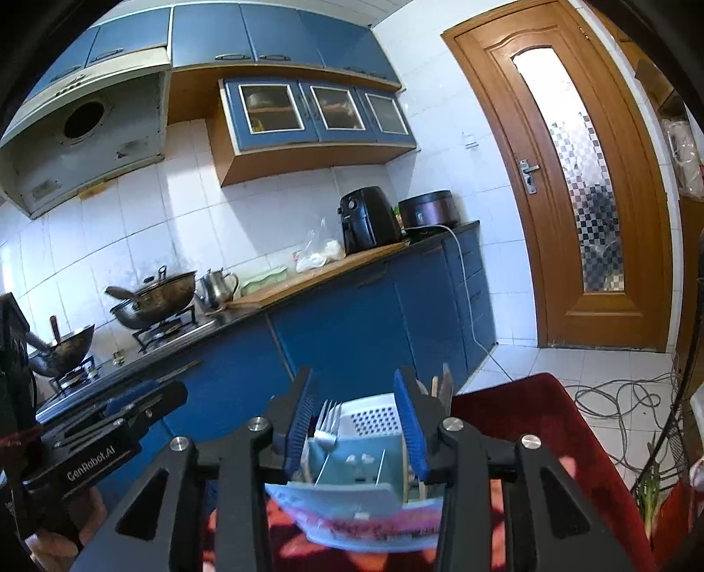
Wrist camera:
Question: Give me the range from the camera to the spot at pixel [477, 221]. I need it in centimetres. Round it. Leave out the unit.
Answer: 135

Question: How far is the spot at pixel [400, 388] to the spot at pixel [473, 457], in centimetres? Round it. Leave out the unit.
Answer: 5

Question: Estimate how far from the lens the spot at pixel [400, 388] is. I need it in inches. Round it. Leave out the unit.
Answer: 4

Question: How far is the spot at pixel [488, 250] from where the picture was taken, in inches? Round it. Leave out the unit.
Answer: 55

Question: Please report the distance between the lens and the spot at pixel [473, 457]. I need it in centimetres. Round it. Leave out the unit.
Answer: 6

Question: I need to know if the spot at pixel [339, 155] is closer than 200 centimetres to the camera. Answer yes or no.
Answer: Yes

